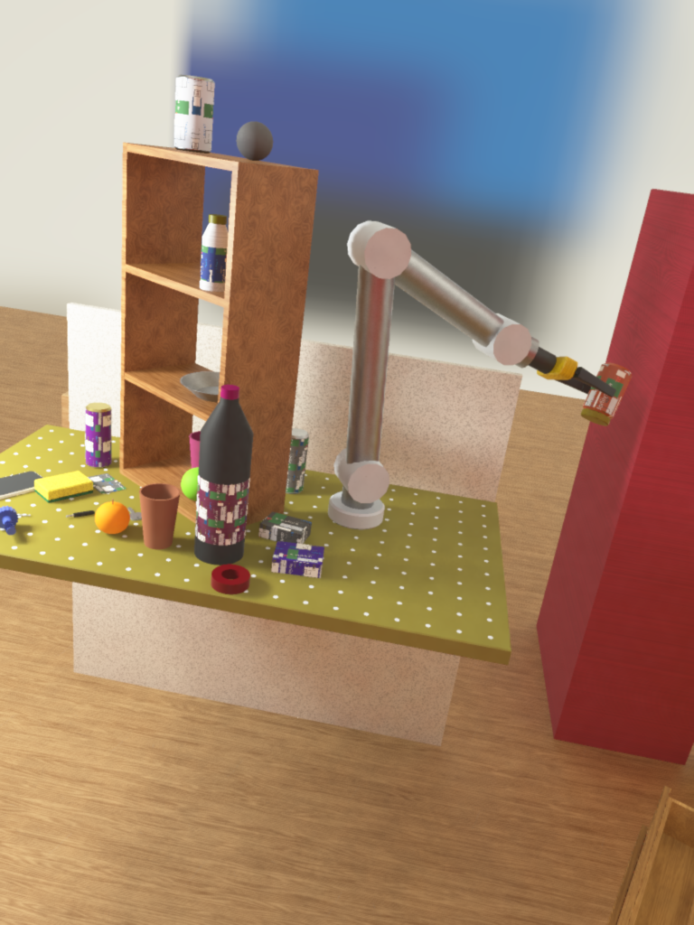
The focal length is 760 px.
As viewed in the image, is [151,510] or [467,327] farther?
[467,327]

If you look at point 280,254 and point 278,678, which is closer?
point 280,254

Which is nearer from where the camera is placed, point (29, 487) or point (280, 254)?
point (280, 254)

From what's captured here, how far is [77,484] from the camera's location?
147.8 centimetres

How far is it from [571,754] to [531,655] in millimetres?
462

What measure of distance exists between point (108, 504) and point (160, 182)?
0.613 meters

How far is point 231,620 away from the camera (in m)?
2.098

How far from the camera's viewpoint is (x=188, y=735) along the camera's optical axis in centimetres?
207.1

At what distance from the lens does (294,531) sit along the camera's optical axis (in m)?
1.405

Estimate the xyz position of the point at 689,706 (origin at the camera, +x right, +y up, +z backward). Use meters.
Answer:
(0.963, -0.688, -2.128)

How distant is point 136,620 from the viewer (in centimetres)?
214.5

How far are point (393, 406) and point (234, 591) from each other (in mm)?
726

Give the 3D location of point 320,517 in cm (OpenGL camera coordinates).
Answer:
(-5.4, -11.1, -153.6)

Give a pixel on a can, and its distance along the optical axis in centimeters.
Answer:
(193, 114), 132.7 centimeters

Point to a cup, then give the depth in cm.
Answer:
(159, 514), 130.6 cm

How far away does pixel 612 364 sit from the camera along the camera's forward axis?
1600 mm

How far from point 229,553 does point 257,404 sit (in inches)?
10.76

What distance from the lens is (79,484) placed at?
1.480 metres

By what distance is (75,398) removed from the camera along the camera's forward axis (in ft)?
6.293
